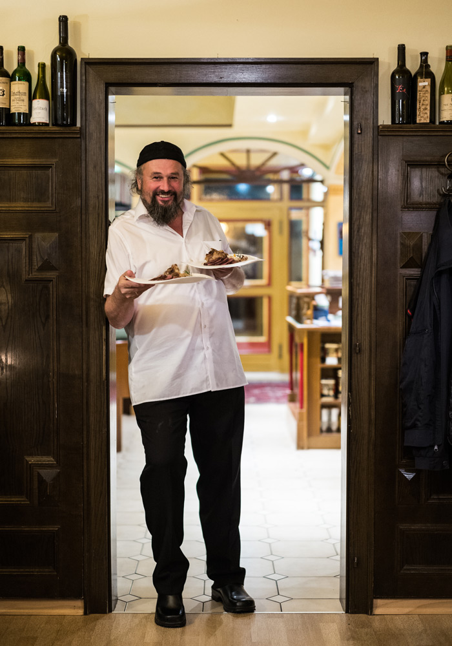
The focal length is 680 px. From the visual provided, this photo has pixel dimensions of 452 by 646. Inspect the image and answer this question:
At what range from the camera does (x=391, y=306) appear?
9.02 ft

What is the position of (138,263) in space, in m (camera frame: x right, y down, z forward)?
(-0.34, -0.23, 2.66)

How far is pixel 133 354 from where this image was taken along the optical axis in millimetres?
2705

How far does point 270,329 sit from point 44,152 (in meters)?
7.43

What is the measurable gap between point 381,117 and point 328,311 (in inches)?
137

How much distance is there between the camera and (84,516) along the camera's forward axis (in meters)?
2.79

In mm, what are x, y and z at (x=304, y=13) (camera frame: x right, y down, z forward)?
(311, -1227, 2693)

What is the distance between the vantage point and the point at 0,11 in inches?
106

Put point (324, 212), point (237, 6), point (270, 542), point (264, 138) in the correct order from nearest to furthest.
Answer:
point (237, 6) < point (270, 542) < point (264, 138) < point (324, 212)

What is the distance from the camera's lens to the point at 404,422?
2.68 m

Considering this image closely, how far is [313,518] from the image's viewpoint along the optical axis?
4090 mm

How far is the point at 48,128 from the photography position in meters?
2.67

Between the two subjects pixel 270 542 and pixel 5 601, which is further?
pixel 270 542

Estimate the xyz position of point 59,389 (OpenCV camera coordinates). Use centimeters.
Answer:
(-68, 27, 277)

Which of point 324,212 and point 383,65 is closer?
point 383,65

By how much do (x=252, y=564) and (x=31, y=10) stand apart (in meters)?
2.67

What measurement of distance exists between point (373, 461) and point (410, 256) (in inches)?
33.4

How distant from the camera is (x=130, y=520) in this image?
4016 millimetres

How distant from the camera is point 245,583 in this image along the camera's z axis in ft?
10.2

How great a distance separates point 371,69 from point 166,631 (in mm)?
2346

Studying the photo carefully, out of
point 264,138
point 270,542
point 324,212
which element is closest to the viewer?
point 270,542

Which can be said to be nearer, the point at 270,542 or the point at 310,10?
the point at 310,10

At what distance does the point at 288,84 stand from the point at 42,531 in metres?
2.06
